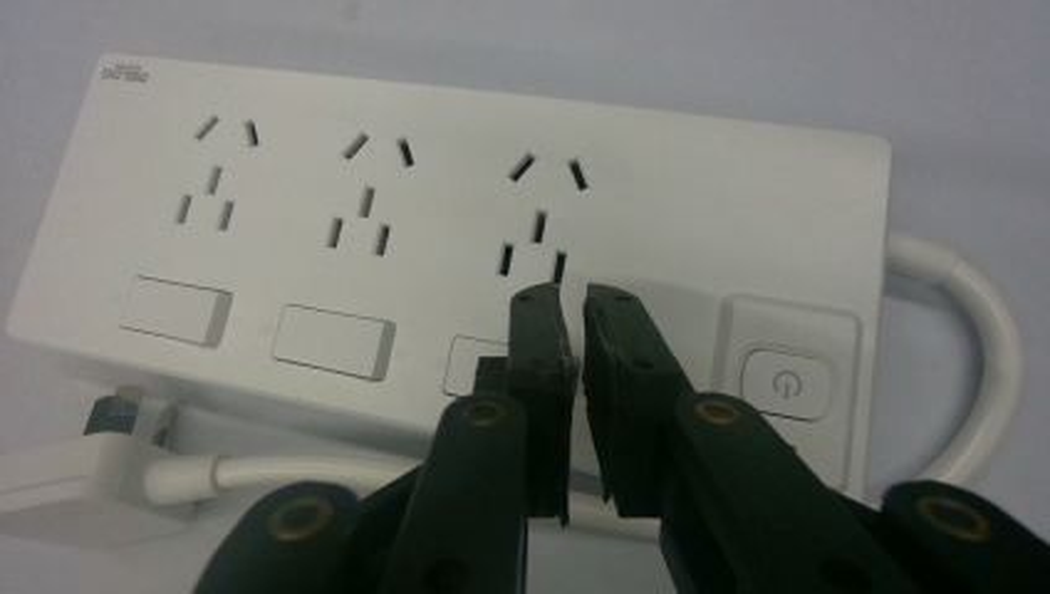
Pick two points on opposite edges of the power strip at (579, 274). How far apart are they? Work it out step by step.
Actual span ≈ 21.0 cm
Edge pixels: (53, 200), (874, 317)
Apparent span = sqrt((874 - 53)^2 + (317 - 200)^2) = 829 px
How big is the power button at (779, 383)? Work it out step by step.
Actual span ≈ 1.7 cm
Edge pixels: (744, 377), (829, 392)
Apparent span = sqrt((829 - 744)^2 + (392 - 377)^2) = 86 px
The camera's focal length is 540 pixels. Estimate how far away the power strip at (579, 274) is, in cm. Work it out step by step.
Depth = focal length * actual span / apparent span = 540 * 21.0 / 829 = 13.7 cm
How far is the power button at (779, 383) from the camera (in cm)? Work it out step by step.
Depth = focal length * actual span / apparent span = 540 * 1.7 / 86 = 10.7 cm
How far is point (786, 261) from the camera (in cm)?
11.8
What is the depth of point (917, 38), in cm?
14.9
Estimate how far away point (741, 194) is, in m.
0.123
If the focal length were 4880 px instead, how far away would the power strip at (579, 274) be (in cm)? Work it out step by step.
Depth = focal length * actual span / apparent span = 4880 * 21.0 / 829 = 123.6 cm
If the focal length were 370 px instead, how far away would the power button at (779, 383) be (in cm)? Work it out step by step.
Depth = focal length * actual span / apparent span = 370 * 1.7 / 86 = 7.3 cm
